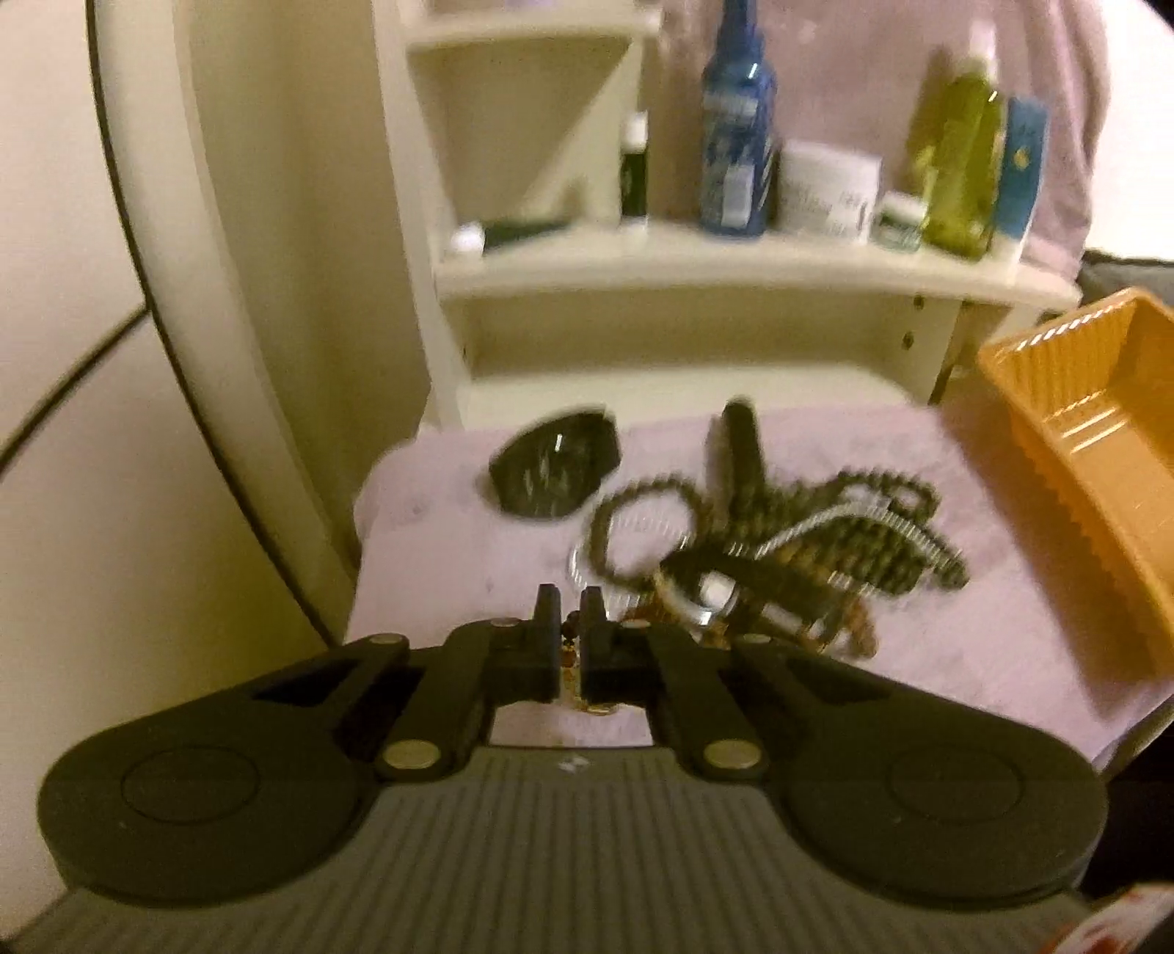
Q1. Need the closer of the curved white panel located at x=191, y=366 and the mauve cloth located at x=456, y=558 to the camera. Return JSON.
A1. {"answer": "mauve cloth"}

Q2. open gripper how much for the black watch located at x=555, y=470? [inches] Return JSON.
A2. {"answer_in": 1.9}

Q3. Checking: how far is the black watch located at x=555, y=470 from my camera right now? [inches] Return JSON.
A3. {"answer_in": 9.8}

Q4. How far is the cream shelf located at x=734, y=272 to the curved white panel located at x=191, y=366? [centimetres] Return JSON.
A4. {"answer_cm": 37.0}

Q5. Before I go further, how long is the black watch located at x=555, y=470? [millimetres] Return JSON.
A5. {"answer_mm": 68}

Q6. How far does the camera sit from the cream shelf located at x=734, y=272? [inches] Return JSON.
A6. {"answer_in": 10.5}

